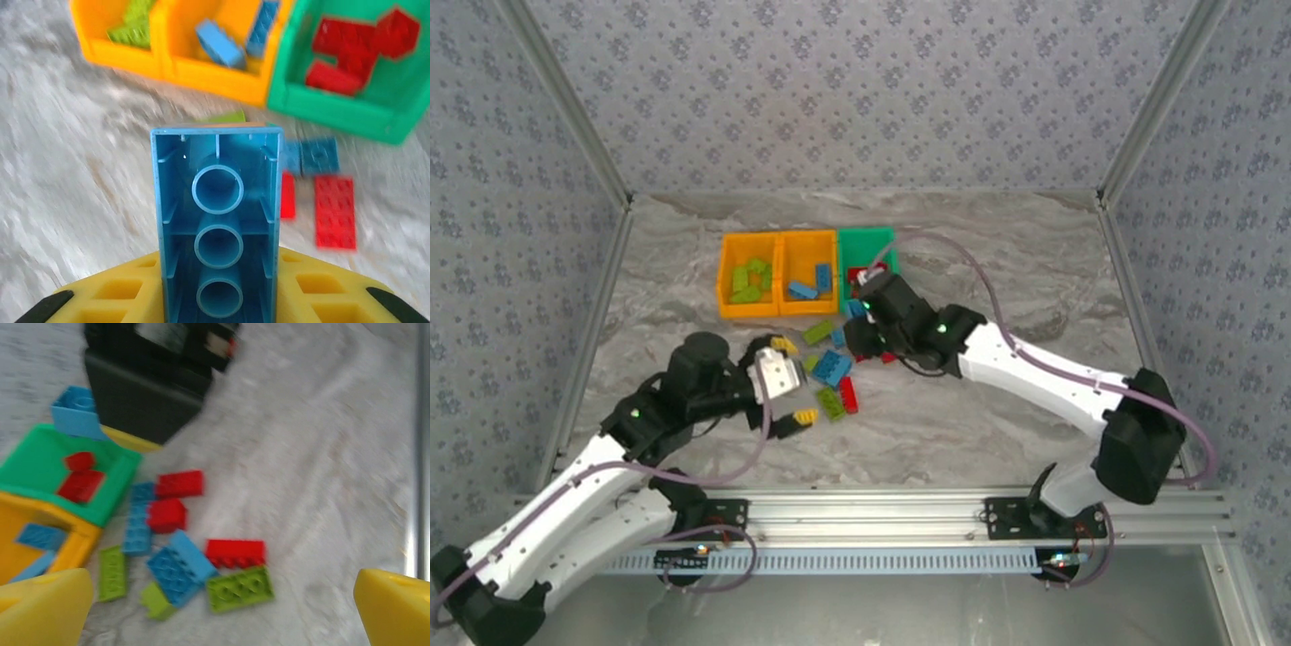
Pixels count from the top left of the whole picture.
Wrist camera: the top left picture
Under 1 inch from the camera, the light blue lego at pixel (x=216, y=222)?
no
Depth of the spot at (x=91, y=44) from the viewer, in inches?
12.4
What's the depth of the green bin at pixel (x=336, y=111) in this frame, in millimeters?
227
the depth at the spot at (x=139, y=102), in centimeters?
33.0
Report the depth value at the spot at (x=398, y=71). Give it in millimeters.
252
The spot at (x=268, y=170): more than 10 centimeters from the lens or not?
no
